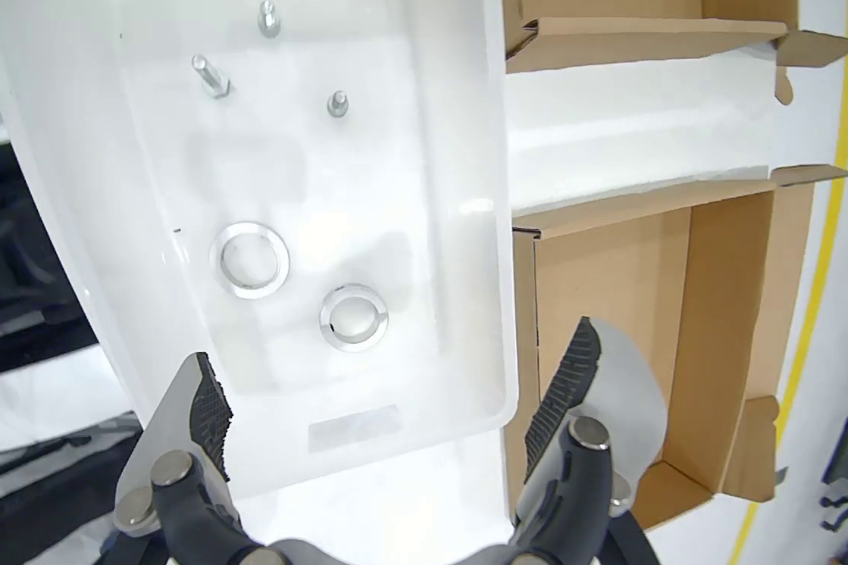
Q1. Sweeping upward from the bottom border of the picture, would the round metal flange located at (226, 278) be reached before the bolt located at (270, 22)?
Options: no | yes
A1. yes

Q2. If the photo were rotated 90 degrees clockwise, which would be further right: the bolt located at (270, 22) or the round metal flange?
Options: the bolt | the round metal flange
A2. the bolt

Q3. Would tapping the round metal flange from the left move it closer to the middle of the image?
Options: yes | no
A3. yes

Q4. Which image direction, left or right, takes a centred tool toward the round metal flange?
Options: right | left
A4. left

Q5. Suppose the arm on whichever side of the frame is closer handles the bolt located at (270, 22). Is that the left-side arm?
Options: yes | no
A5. yes

